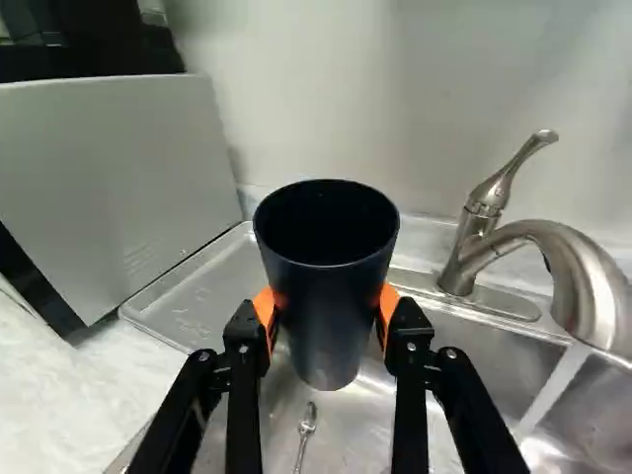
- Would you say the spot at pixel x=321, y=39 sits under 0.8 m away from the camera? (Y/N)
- Y
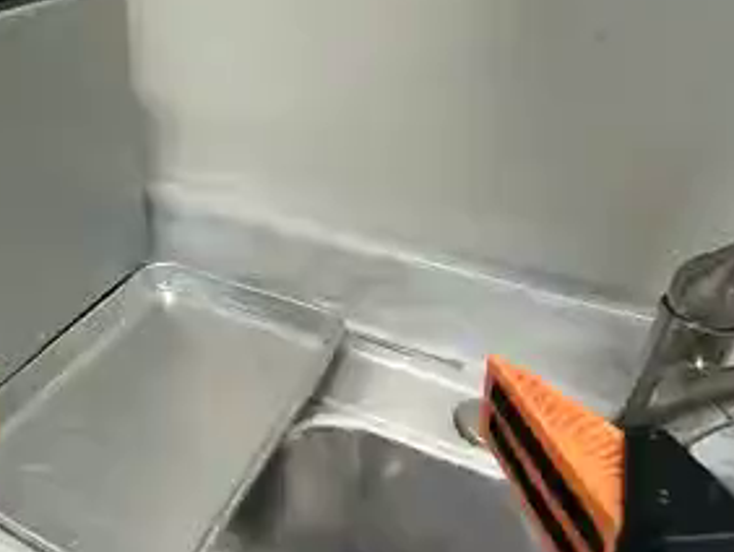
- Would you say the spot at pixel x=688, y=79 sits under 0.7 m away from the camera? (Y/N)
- Y
